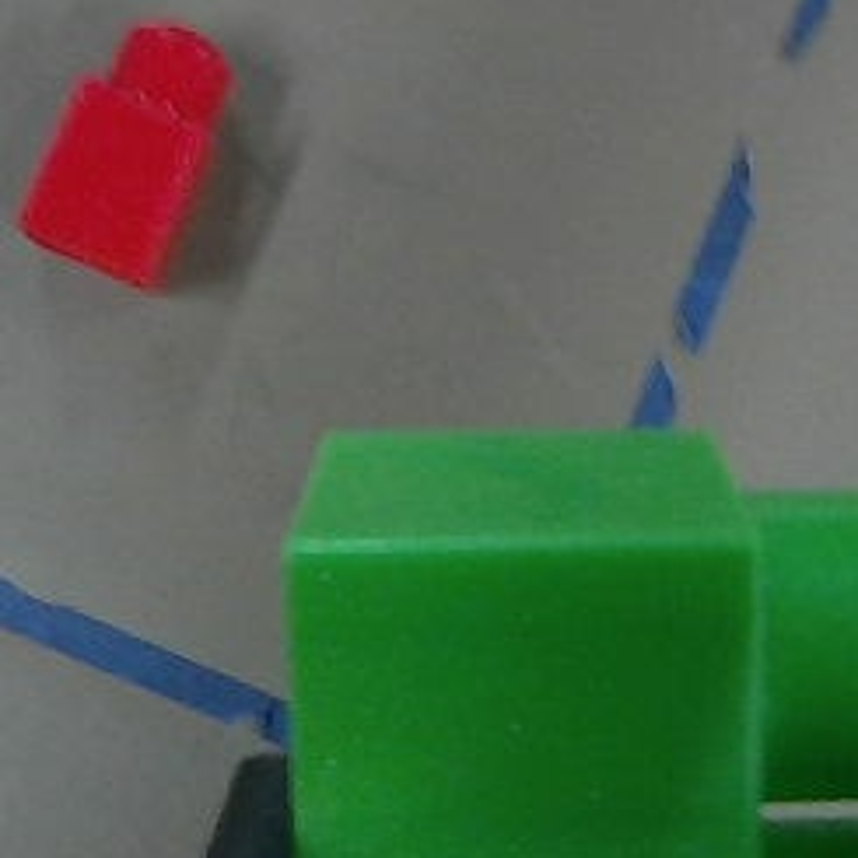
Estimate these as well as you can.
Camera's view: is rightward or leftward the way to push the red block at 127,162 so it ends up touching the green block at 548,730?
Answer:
rightward
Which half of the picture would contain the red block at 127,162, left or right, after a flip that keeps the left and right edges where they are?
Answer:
left
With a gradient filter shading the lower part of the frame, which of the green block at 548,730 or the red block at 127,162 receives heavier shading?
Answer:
the green block
